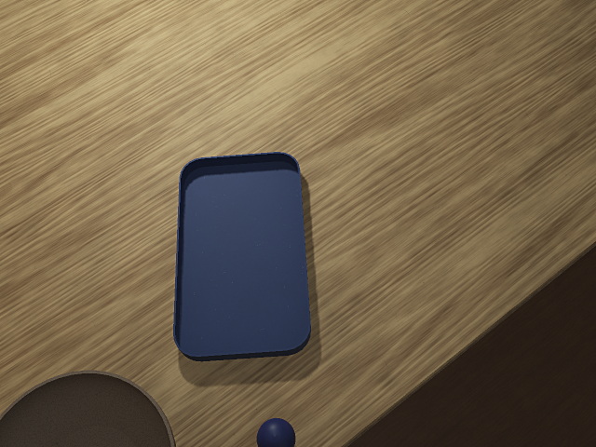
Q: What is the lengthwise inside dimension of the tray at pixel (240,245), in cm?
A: 27.4
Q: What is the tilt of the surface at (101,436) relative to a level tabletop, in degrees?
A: 0
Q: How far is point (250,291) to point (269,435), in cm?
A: 18.6
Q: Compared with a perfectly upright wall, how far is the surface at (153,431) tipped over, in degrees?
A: 53
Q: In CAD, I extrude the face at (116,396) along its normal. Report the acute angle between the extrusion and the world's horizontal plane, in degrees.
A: 47
